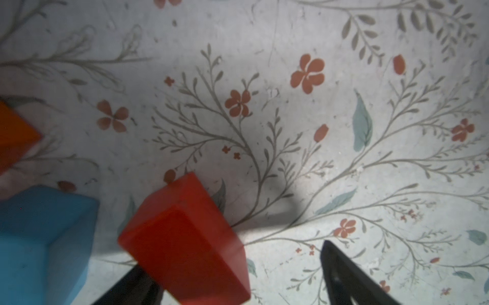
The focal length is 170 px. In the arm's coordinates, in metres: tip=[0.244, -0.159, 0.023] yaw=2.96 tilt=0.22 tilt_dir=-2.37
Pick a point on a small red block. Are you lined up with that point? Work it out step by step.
Small red block: at (180, 266)
Going straight down, the gripper lands at: (244, 248)
Gap right in the image ≈ -0.028 m
Gap up in the image ≈ 0.016 m (measured in the arm's xy plane; from this camera angle, the point appears below the landing spot)
Image right, in the arm's axes = (cos(yaw), sin(yaw)) = (cos(2.96), sin(2.96)) = (-0.984, 0.181)
Image up, in the arm's axes = (-sin(yaw), cos(yaw)) = (-0.181, -0.984)
Move = gap right · image right + gap up · image up = -0.028 · (-0.984, 0.181) + 0.016 · (-0.181, -0.984) = (0.025, -0.021) m
New position = tip + move = (0.244, -0.159) + (0.025, -0.021) = (0.269, -0.180) m
Length of the move = √(0.025² + (-0.021)²) = 0.033 m
Lined up (within 0.02 m)? 0.033 ≥ 0.02, so no
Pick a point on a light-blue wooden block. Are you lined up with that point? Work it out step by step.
Light-blue wooden block: at (48, 218)
Going straight down, the gripper lands at: (244, 248)
Gap right in the image ≈ -0.083 m
Gap up in the image ≈ 0.031 m
Image right, in the arm's axes = (cos(yaw), sin(yaw)) = (cos(2.96), sin(2.96)) = (-0.984, 0.181)
Image up, in the arm's axes = (-sin(yaw), cos(yaw)) = (-0.181, -0.984)
Move = gap right · image right + gap up · image up = -0.083 · (-0.984, 0.181) + 0.031 · (-0.181, -0.984) = (0.076, -0.046) m
New position = tip + move = (0.244, -0.159) + (0.076, -0.046) = (0.320, -0.205) m
Length of the move = √(0.076² + (-0.046)²) = 0.089 m
Lined up (within 0.02 m)? 0.089 ≥ 0.02, so no
